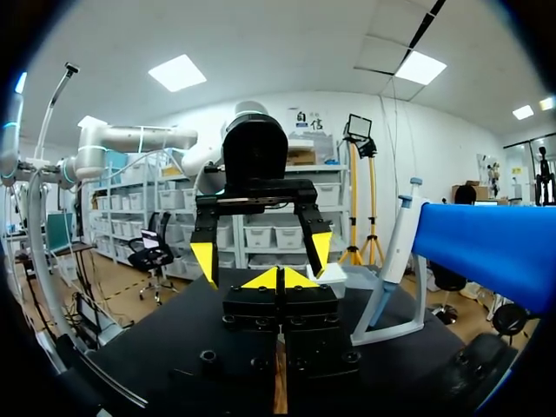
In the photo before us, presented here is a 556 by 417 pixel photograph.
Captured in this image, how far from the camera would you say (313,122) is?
7.632ft

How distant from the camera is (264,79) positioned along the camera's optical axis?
2.039 meters

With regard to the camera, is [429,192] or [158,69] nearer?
[158,69]

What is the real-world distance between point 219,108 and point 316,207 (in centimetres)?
288.4

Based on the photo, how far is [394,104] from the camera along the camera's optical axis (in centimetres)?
219.4

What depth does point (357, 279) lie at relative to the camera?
0.505 m

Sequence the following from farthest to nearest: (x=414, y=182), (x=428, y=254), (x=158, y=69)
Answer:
(x=158, y=69) > (x=414, y=182) > (x=428, y=254)

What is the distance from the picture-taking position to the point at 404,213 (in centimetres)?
19.7

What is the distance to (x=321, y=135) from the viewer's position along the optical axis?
2315mm

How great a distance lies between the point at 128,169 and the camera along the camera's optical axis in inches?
80.61

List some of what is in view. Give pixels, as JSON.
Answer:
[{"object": "blue-topped stand", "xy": [486, 252]}]

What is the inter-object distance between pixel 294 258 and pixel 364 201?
1146mm

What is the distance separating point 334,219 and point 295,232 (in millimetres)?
680

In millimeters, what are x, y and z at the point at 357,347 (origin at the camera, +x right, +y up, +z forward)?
(141, -269, 238)

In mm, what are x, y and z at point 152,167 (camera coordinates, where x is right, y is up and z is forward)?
(-1850, 509, 2123)

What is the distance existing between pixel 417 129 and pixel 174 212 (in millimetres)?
3708

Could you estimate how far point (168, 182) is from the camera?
2.392m

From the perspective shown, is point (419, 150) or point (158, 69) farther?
point (419, 150)
